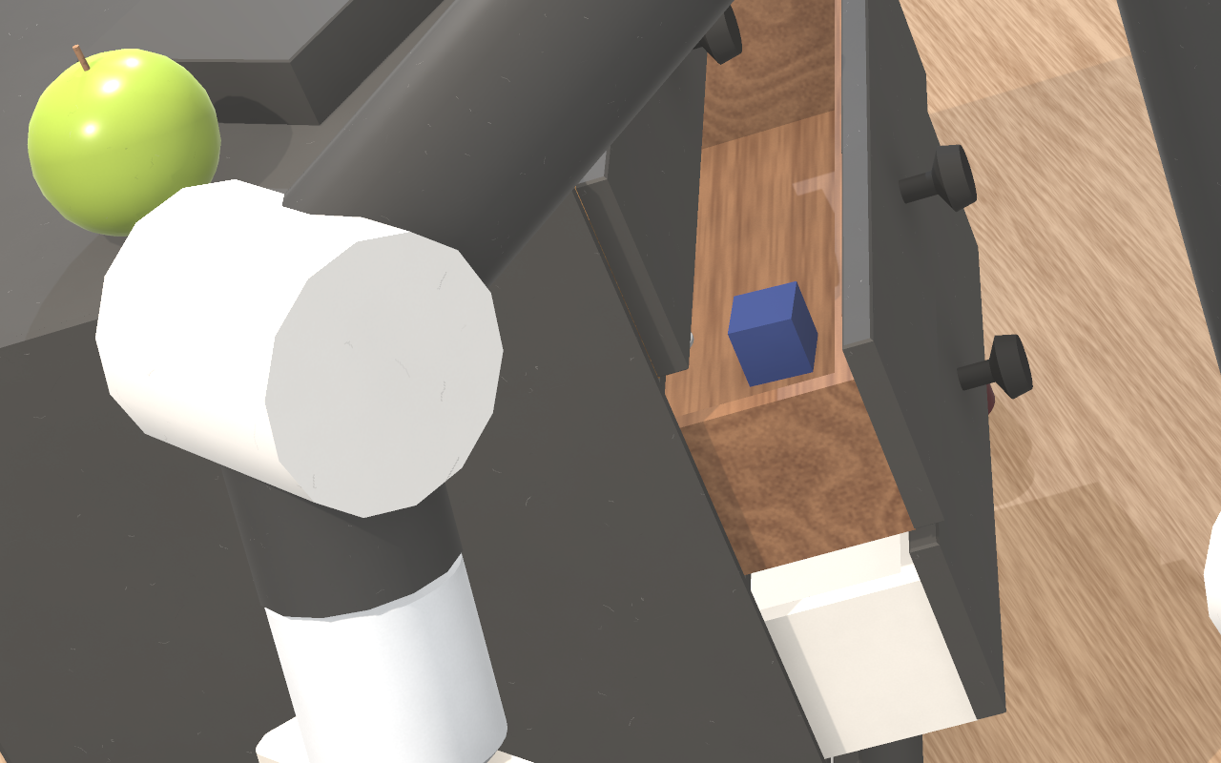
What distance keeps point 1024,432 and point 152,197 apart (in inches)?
22.01

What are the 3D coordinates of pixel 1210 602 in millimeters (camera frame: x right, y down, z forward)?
(217, 80, 1339)

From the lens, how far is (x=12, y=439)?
4.532 feet

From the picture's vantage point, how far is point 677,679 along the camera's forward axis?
1.430m

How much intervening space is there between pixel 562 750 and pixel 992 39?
764 millimetres

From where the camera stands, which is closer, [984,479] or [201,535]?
[201,535]

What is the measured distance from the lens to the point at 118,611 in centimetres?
142.5

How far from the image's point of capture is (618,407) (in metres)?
1.360

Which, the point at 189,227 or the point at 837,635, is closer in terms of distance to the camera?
the point at 189,227

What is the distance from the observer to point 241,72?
141.8 centimetres

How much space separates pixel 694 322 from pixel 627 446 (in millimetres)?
208

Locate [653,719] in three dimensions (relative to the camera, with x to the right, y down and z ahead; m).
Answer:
(0.017, 0.132, 1.441)

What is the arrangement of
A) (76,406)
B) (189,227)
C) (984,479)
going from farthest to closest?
(984,479) → (76,406) → (189,227)

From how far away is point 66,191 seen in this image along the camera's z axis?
1.361 m

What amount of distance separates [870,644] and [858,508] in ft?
0.212

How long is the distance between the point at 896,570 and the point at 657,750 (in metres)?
0.150

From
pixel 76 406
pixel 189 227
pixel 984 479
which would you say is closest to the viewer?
pixel 189 227

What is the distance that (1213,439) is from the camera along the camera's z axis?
5.621ft

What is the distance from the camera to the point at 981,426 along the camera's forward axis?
5.182ft

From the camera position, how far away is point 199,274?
3.298 feet

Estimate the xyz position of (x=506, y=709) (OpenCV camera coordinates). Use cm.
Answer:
(-4.1, 12.8, 144.2)

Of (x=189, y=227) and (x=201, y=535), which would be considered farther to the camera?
(x=201, y=535)

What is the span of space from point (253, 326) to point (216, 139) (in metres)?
0.410
